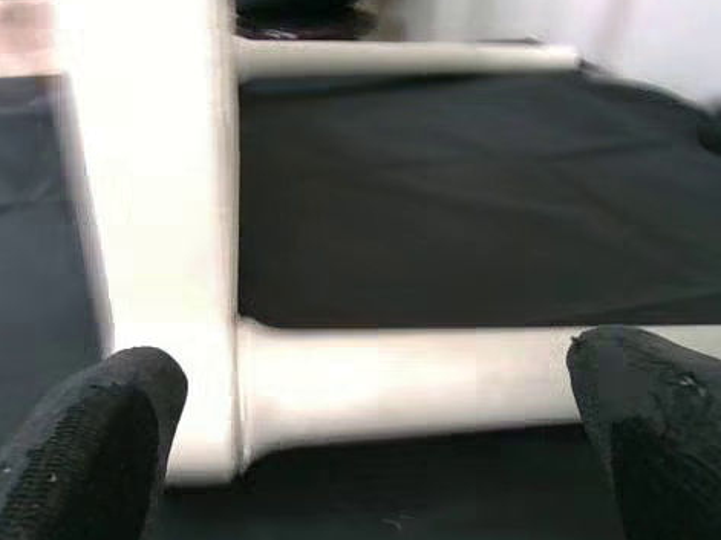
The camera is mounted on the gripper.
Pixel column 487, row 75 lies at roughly 83.6 cm from the camera.
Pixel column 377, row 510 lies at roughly 26.6 cm from the camera.
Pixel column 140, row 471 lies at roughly 7.9 cm from the camera.
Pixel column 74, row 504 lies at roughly 6.3 cm from the camera.
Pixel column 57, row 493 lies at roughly 6.2 cm from the camera.
